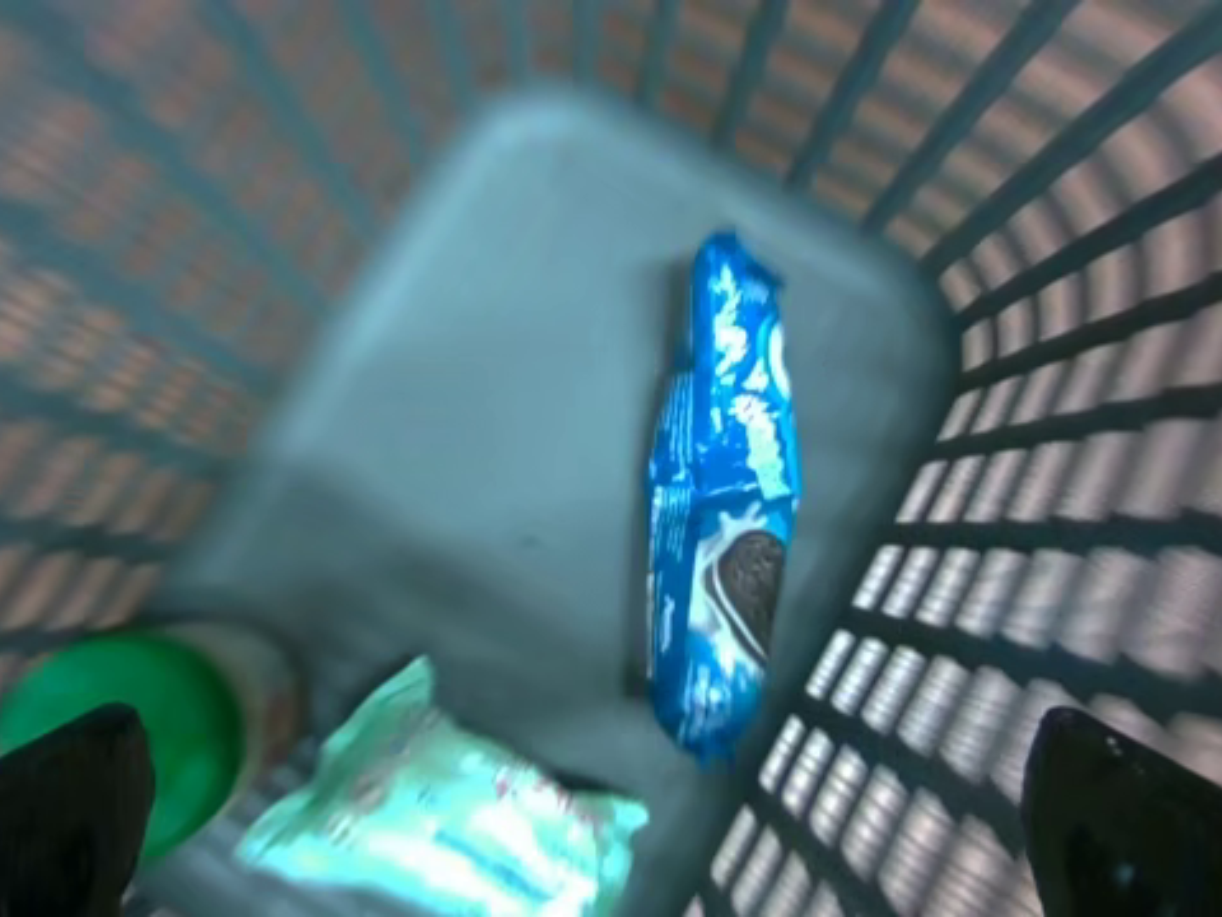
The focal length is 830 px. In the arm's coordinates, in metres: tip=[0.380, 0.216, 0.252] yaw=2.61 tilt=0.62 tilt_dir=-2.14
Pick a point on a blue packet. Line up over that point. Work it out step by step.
Blue packet: at (721, 469)
Going straight down, the gripper lands at: (557, 642)
Error right in the picture ≈ 0.059 m
Error up in the picture ≈ 0.064 m
Picture right, in the arm's axes = (cos(yaw), sin(yaw)) = (cos(2.61), sin(2.61)) = (-0.862, 0.507)
Picture up, in the arm's axes = (-sin(yaw), cos(yaw)) = (-0.507, -0.862)
Move = error right · picture right + error up · picture up = 0.059 · (-0.862, 0.507) + 0.064 · (-0.507, -0.862) = (-0.083, -0.025) m
New position = tip + move = (0.380, 0.216) + (-0.083, -0.025) = (0.297, 0.191) m
Length of the move = √((-0.083)² + (-0.025)²) = 0.087 m
Lined up to begin with (within 0.02 m)? 0.087 ≥ 0.02, so no
